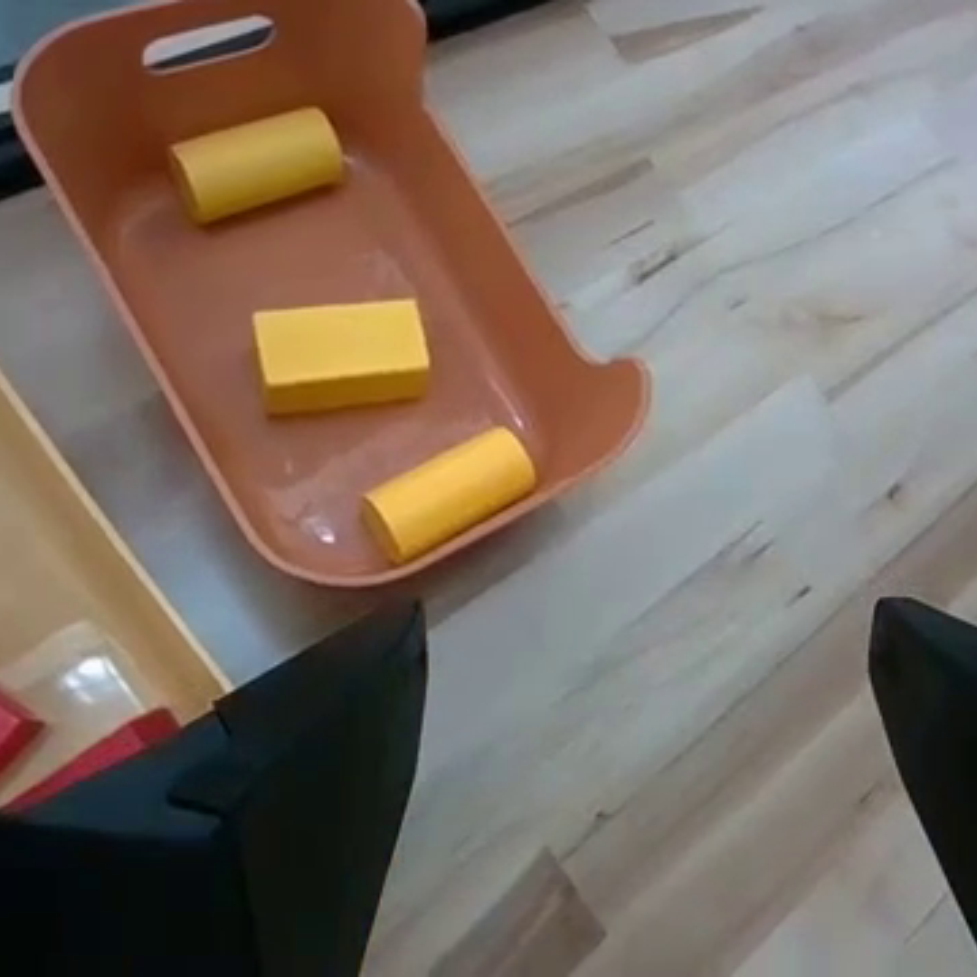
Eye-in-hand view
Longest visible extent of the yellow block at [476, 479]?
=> about 6.3 centimetres
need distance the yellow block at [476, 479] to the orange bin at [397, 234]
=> about 12.0 centimetres
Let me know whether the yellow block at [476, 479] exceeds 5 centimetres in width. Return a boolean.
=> false
